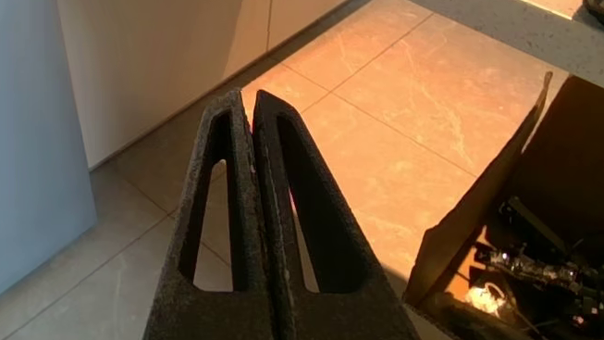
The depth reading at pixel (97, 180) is 134 cm.
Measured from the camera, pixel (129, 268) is 121 cm away.
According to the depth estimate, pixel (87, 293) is 116 cm from the camera.
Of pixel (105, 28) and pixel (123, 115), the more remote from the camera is pixel (123, 115).
